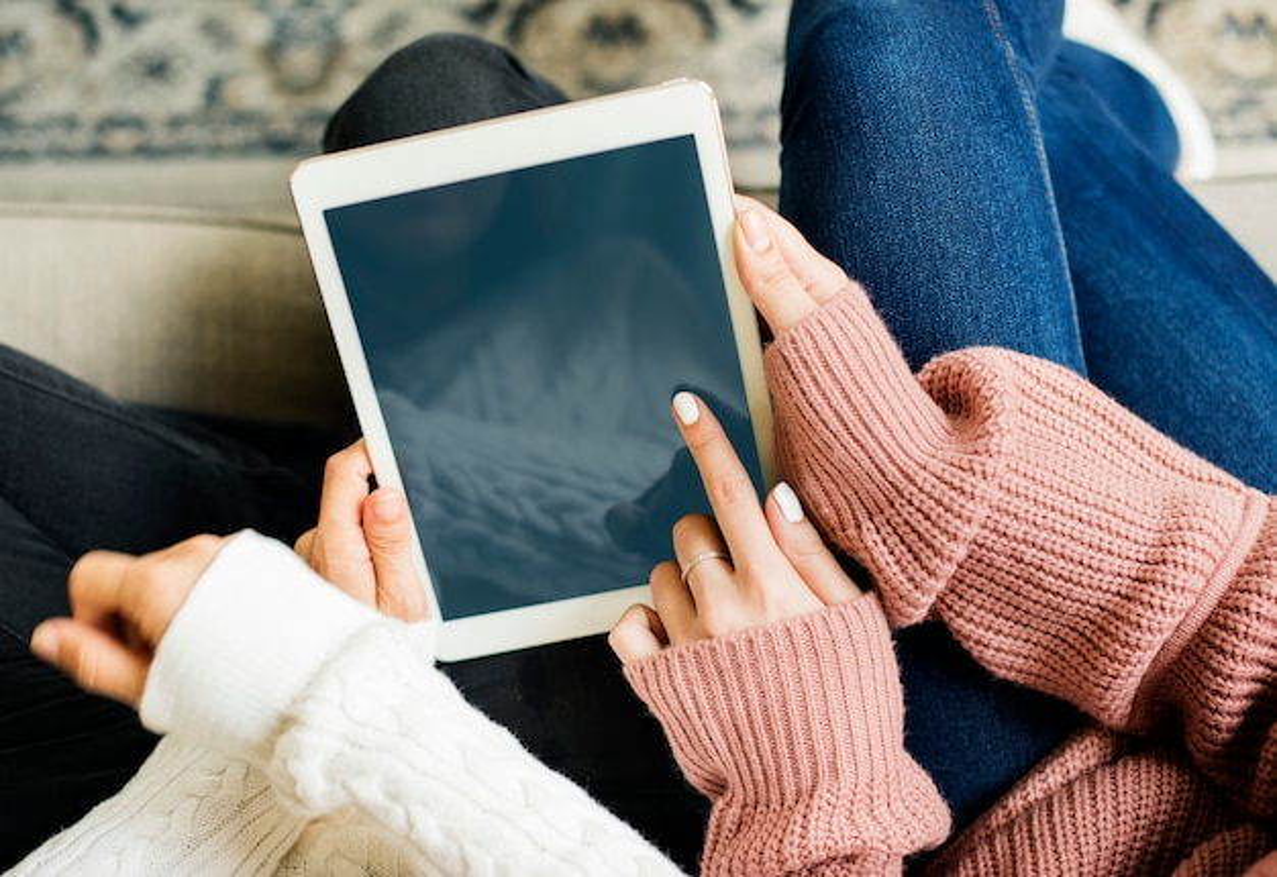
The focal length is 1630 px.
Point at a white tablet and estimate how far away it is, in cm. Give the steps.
Pixel: (541, 347)
Edge pixels: (533, 645), (541, 111)
Apparent size = √((541 − 533)² + (645 − 111)²) = 534 px
Actual size ≈ 23.0 cm
Depth = focal length × actual size / apparent size = 1630 × 23.0 / 534 = 70.2 cm
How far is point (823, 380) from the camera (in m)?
0.665
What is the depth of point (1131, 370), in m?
0.788
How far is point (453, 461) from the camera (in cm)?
72.8
